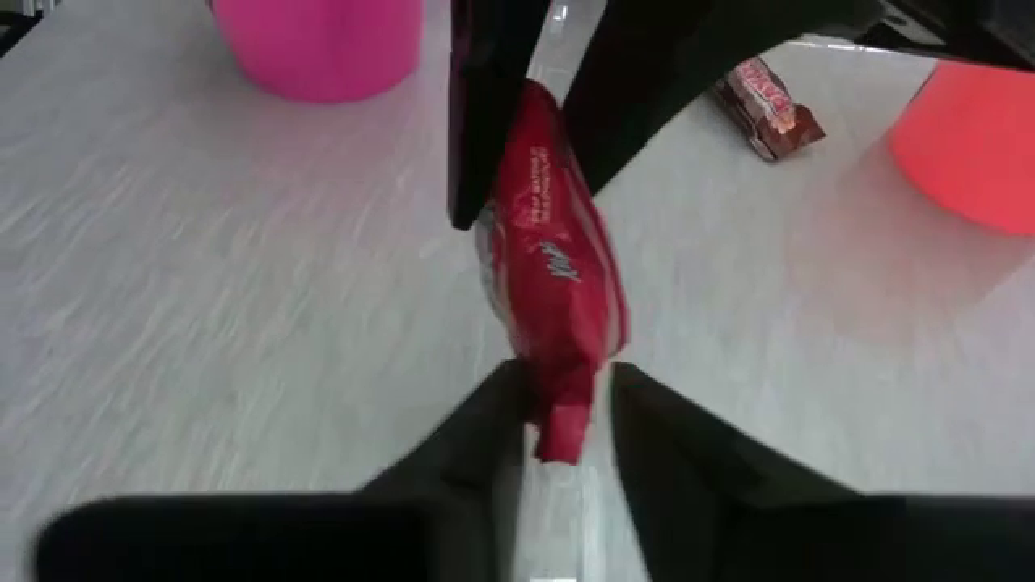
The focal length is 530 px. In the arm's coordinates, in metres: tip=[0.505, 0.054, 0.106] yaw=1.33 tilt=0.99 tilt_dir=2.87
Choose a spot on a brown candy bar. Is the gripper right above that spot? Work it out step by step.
Brown candy bar: at (778, 122)
Spot straight below the gripper: (569, 382)
Error right in the picture ≈ 0.149 m
Error up in the picture ≈ 0.217 m
Picture right, in the arm's axes = (cos(yaw), sin(yaw)) = (cos(1.33), sin(1.33)) = (0.238, 0.971)
Picture up, in the arm's axes = (-sin(yaw), cos(yaw)) = (-0.971, 0.238)
Move = error right × picture right + error up × picture up = 0.149 × (0.238, 0.971) + 0.217 × (-0.971, 0.238) = (-0.175, 0.196) m
Target = tip + move = (0.505, 0.054) + (-0.175, 0.196) = (0.330, 0.250) m
Length of the move = √((-0.175)² + 0.196²) = 0.263 m
Lined up (within 0.02 m)? 0.263 ≥ 0.02, so no
